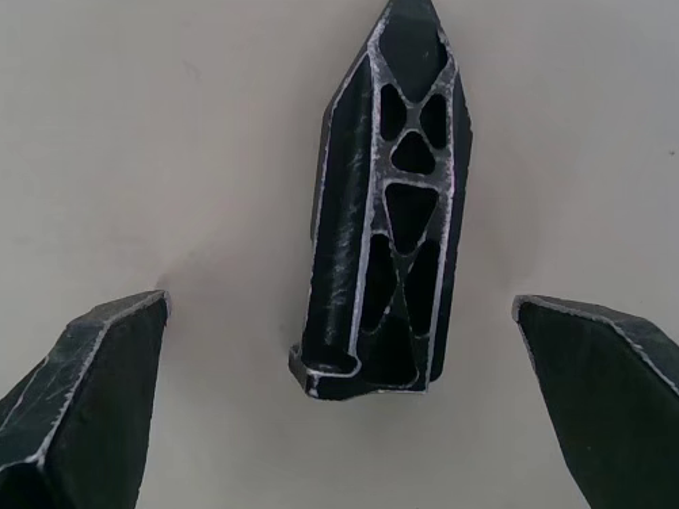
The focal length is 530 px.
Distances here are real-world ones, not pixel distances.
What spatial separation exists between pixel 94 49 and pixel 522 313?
0.312 ft

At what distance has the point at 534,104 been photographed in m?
0.107

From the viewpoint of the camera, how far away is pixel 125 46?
0.096m

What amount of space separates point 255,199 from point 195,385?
0.038 metres

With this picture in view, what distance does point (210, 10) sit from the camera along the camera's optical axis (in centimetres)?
9.8

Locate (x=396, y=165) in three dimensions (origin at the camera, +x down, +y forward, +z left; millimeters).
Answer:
(-15, 90, -10)

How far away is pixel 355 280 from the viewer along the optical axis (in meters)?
0.087

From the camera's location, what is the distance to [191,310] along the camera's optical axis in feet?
0.337

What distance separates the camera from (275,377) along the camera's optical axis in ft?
0.346

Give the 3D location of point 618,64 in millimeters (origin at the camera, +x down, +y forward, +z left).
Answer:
(-38, 109, -56)

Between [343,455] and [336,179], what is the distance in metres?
0.055

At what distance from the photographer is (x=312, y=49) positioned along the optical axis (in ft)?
0.329

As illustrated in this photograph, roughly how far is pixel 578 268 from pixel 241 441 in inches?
2.97

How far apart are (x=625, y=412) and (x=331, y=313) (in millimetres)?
45

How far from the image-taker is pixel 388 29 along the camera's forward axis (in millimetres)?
89

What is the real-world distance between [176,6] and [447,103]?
5.3 cm

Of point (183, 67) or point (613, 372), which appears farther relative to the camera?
point (183, 67)

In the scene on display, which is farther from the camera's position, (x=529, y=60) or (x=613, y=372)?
(x=529, y=60)

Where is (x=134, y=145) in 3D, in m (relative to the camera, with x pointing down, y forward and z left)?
(-0.021, 0.098, 0.038)

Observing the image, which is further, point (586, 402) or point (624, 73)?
point (624, 73)

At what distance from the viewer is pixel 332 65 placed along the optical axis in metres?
0.101
